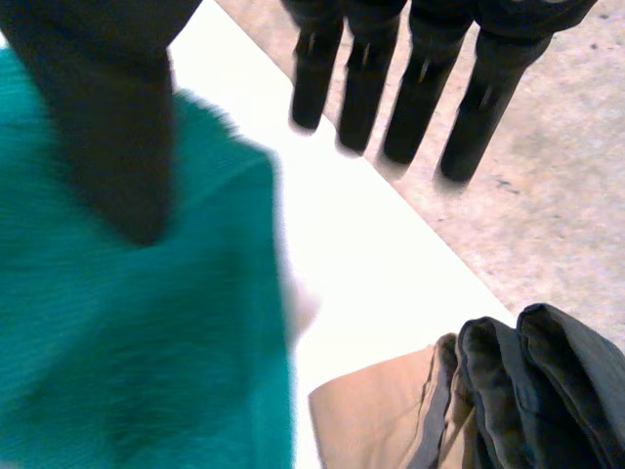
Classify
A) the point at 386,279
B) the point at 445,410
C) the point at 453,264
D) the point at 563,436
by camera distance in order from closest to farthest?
the point at 563,436 < the point at 445,410 < the point at 386,279 < the point at 453,264

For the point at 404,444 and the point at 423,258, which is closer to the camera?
the point at 404,444

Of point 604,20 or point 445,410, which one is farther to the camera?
point 604,20

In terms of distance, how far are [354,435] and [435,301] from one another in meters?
0.220

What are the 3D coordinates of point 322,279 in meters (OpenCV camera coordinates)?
(0.010, 0.035, 0.280)

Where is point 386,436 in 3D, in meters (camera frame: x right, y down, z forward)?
(0.041, 0.108, 0.202)

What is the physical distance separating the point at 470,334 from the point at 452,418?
2.22 inches

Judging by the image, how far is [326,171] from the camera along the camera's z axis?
1.382 ft

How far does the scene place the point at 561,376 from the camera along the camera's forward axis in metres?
0.198

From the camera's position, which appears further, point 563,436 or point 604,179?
point 604,179

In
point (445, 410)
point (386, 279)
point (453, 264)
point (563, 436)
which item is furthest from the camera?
point (453, 264)

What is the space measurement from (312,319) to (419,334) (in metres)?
0.121

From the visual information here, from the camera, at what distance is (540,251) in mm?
481

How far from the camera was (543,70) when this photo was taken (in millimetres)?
424

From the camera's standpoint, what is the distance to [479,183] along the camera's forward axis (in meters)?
0.489

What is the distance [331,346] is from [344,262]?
0.086m

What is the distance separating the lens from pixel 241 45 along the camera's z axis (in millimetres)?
537

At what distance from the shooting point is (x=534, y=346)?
22.5 cm

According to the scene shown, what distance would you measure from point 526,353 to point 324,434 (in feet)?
0.418

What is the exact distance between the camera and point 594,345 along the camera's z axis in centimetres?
20.0

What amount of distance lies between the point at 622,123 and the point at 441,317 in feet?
0.947

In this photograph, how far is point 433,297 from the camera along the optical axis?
0.387 meters

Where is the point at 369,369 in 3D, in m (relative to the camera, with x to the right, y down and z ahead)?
(0.035, 0.080, 0.221)
